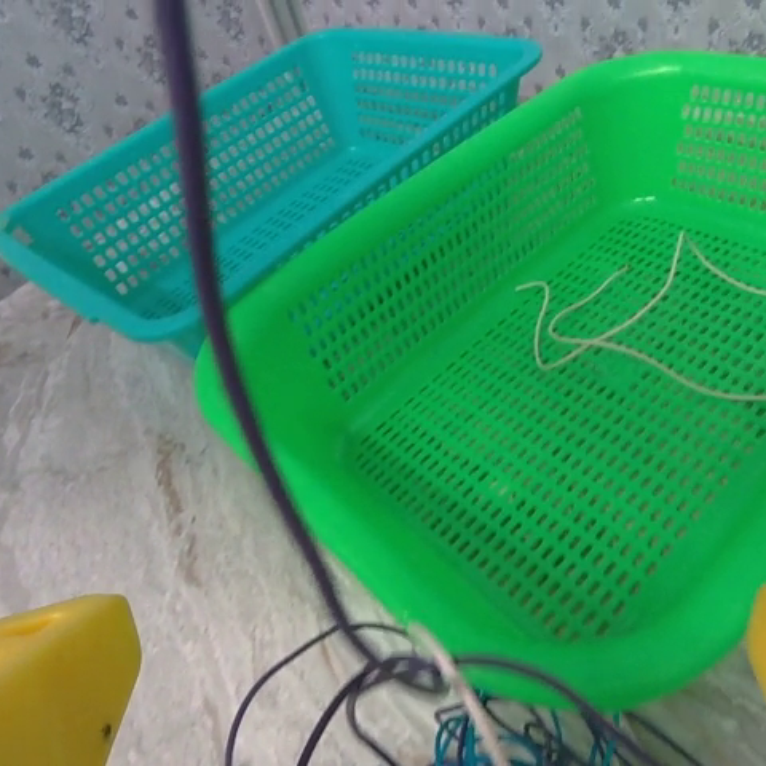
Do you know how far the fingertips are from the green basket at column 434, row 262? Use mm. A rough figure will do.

304 mm

